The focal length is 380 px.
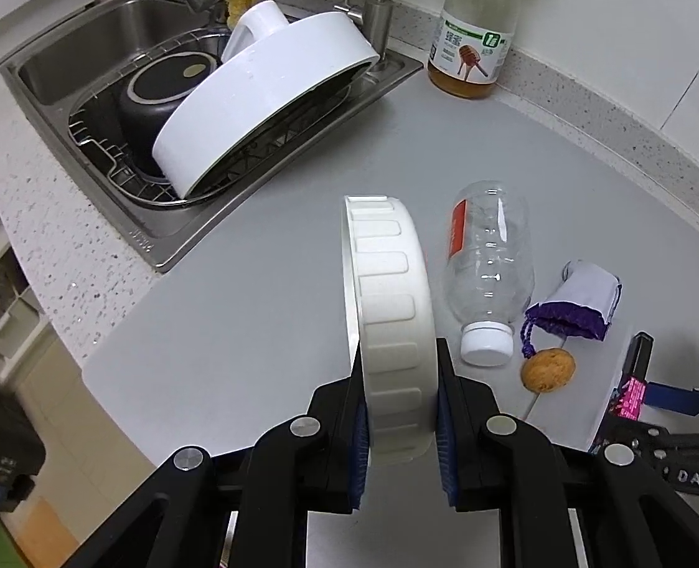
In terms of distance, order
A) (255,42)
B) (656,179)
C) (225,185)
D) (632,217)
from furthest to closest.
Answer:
(656,179) > (632,217) > (225,185) > (255,42)

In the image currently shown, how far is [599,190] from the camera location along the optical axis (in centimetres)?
34.8

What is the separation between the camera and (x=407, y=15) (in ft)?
1.425

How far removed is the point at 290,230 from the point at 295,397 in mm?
125

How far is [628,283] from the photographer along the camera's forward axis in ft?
0.944

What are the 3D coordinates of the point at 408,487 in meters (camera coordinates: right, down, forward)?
(0.031, 0.121, 0.202)

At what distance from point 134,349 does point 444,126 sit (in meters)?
0.354

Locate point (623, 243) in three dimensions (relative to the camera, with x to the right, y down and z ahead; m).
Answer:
(0.273, -0.037, 0.312)

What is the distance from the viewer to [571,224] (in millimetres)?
316

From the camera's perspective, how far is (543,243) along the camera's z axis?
0.991 feet

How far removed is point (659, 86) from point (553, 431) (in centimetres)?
41.0

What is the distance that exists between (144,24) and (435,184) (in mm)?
783

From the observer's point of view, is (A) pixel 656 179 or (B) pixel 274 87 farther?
(A) pixel 656 179

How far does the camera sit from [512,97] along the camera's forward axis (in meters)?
0.423

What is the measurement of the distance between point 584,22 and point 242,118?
0.398m

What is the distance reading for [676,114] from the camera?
0.986ft

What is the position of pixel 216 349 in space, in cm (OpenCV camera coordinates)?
(-8.7, 4.2, 23.7)

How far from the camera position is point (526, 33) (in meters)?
0.364

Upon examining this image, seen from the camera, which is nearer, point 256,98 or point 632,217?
point 256,98

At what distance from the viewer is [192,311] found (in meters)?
0.248

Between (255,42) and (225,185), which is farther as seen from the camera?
(225,185)

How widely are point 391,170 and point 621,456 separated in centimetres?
30.4

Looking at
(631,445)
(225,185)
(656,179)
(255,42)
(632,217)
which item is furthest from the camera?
(656,179)
